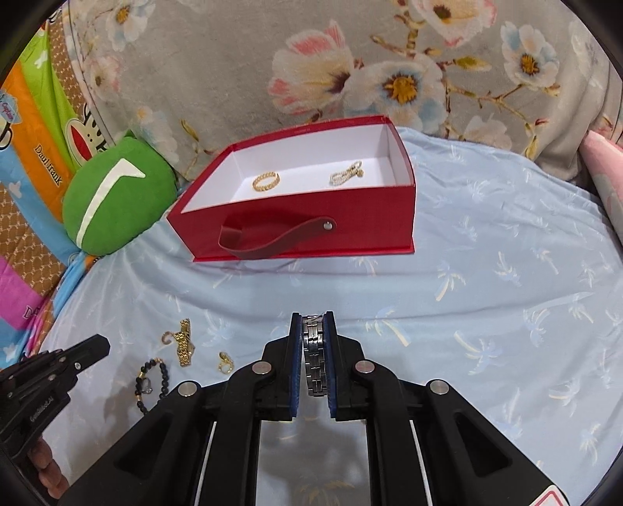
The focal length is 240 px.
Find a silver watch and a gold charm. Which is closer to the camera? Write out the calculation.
Silver watch: pixel (316, 339), depth ≈ 10.6 cm
Gold charm: pixel (338, 178), depth ≈ 40.2 cm
Compare the depths: 10.6 < 40.2
Answer: silver watch
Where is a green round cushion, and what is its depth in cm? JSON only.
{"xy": [124, 188], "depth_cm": 44.6}
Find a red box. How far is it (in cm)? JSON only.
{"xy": [224, 220], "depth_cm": 28.1}
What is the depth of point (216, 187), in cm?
41.1
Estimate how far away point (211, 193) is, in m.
0.396
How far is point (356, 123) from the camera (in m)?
0.381
